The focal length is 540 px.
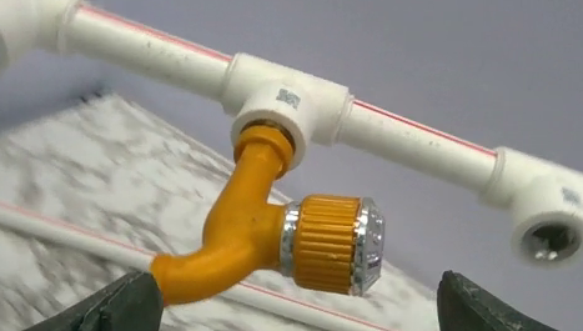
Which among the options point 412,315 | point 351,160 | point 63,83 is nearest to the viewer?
point 412,315

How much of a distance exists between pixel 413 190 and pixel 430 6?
0.239m

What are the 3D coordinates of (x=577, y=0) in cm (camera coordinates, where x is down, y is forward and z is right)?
(-16.6, 54.7, 28.9)

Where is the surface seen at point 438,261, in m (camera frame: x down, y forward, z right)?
(0.137, 0.754, 0.210)

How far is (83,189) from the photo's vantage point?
75.4cm

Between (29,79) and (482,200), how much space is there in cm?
79.4

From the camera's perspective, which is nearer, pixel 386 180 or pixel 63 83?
pixel 386 180

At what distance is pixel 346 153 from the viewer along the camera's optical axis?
775mm

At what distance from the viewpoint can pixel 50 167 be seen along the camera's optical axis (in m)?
0.772

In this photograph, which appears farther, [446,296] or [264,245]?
[264,245]

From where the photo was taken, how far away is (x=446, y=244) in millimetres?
737

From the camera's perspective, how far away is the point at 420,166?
294 millimetres

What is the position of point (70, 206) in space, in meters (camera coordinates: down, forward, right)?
(0.055, 0.720, -0.289)

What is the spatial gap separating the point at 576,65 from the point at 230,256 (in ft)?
1.680

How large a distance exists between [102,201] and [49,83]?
0.287 meters

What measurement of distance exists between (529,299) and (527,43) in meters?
0.334

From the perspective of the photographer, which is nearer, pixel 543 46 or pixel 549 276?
pixel 543 46

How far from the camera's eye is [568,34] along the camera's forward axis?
22.18 inches

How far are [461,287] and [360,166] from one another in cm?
65.1

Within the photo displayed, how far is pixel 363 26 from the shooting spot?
692 mm

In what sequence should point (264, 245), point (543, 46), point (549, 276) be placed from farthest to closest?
point (549, 276) > point (543, 46) > point (264, 245)

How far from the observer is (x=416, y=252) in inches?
30.34

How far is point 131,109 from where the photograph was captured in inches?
37.33
